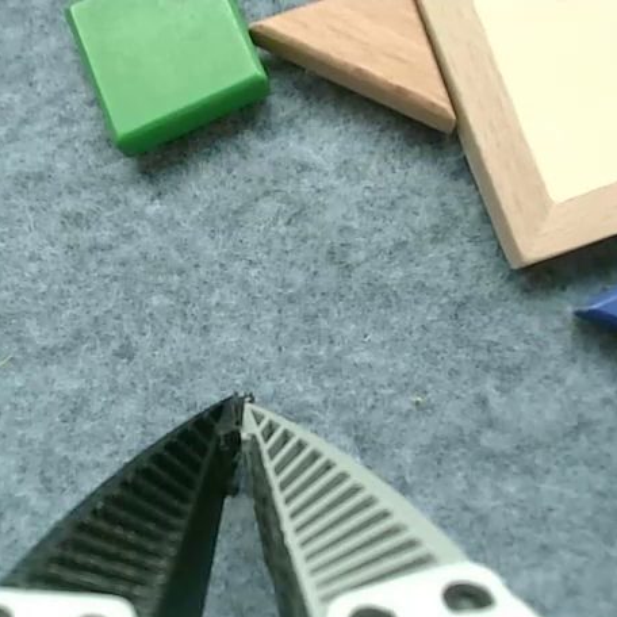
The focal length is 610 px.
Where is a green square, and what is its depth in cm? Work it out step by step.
Pixel: (173, 64)
Opposite edges: (94, 83), (243, 23)
Span in pixels = sqrt((243 - 94)^2 + (83 - 23)^2) = 161 px
Physical span: about 3.4 cm
Depth = focal length * physical span / span in pixels = 610 * 3.4 / 161 = 12.9 cm
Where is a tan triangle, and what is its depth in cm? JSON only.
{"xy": [370, 46], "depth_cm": 12.6}
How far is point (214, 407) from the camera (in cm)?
12.4
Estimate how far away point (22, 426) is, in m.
0.139
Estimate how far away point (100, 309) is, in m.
0.139
